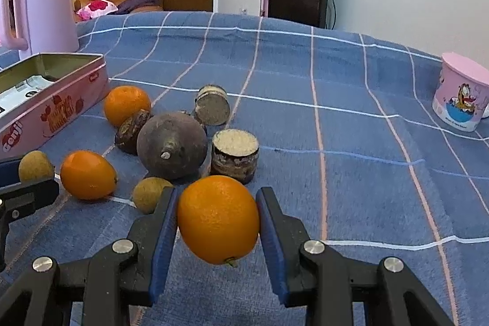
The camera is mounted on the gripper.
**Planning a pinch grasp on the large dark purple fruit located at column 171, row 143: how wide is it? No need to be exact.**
5 cm

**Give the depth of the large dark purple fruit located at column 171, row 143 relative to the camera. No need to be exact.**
16 cm

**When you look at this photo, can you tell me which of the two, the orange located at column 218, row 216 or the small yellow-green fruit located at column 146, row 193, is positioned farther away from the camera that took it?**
the small yellow-green fruit

